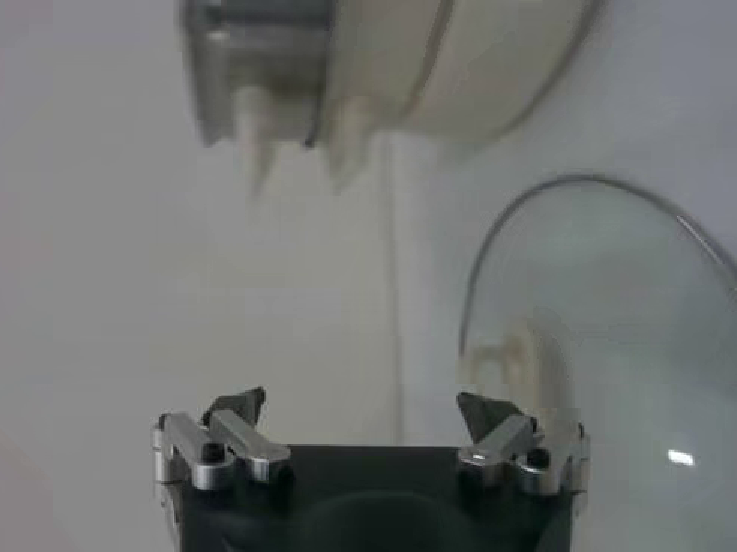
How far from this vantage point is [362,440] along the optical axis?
0.635m

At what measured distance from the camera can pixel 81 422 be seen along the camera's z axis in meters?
0.558

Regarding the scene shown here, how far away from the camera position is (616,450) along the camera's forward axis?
0.287 m

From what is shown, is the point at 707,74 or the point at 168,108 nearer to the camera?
the point at 707,74

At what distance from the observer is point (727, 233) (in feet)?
0.723

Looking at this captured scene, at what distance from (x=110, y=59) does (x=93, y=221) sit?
0.201 m

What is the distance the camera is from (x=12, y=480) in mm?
538

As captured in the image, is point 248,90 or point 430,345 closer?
point 248,90

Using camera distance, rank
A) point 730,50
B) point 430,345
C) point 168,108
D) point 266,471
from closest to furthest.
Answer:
1. point 266,471
2. point 730,50
3. point 430,345
4. point 168,108

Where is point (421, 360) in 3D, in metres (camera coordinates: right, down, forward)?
(0.060, 0.099, 0.579)

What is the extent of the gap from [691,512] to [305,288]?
46.4 cm

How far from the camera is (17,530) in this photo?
21.12 inches

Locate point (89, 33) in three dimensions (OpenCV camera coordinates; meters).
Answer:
(-0.341, -0.295, 0.581)

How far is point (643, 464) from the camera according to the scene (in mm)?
270

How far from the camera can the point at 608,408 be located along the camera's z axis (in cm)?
29.1

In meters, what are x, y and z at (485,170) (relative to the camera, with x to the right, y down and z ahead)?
(0.095, -0.086, 0.408)

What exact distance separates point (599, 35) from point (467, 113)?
0.272ft

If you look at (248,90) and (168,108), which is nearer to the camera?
(248,90)

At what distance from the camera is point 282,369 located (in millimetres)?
618

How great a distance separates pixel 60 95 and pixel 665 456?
0.681 metres

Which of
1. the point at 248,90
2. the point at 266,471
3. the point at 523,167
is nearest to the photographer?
the point at 266,471

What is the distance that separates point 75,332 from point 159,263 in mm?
125

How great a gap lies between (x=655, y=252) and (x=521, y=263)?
0.118 m
